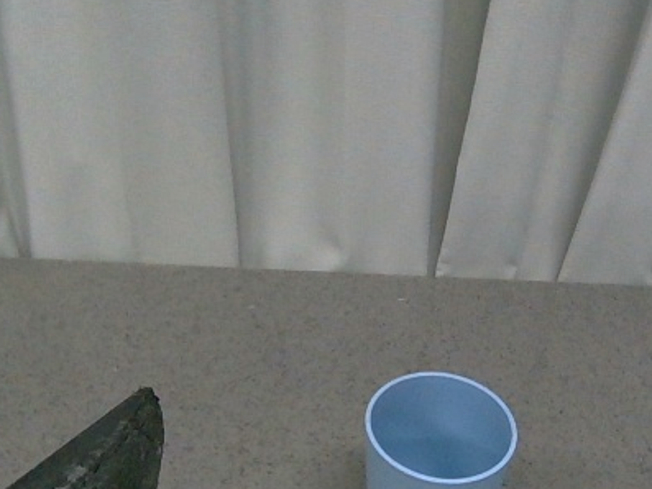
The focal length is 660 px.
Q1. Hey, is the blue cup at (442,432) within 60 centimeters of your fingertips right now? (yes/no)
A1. yes

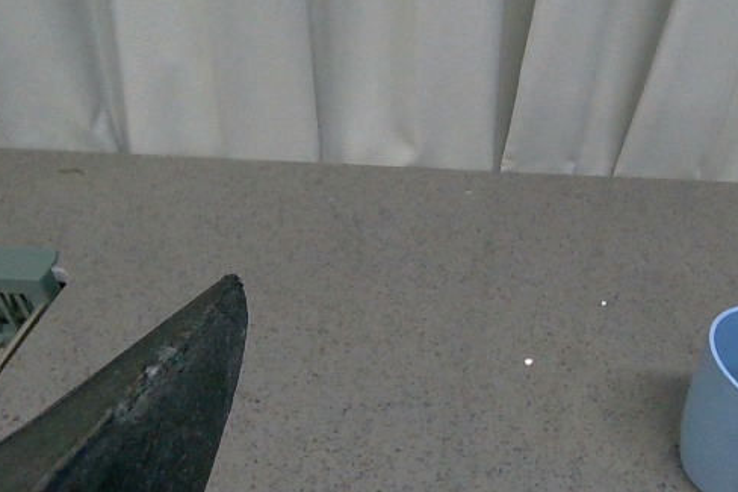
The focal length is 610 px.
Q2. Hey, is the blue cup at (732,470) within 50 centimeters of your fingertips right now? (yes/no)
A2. yes

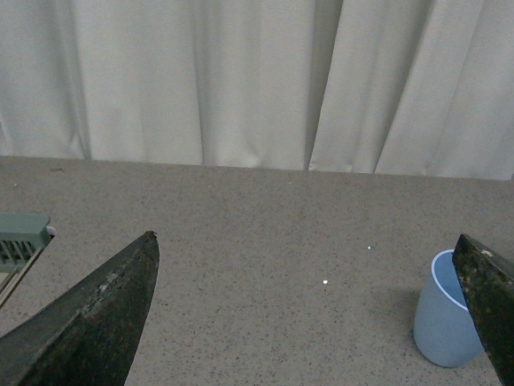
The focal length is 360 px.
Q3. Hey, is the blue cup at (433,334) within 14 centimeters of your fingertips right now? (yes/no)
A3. no

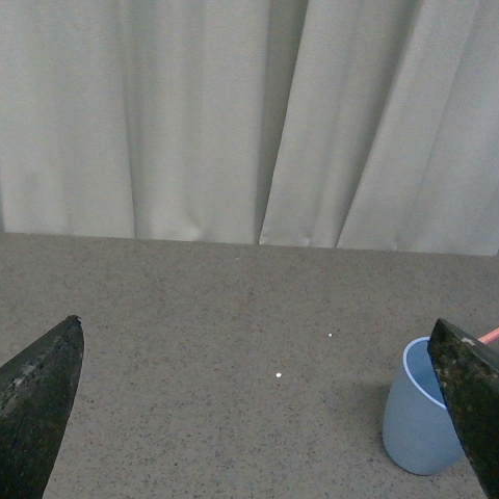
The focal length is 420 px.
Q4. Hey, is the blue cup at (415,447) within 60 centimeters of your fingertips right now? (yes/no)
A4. yes

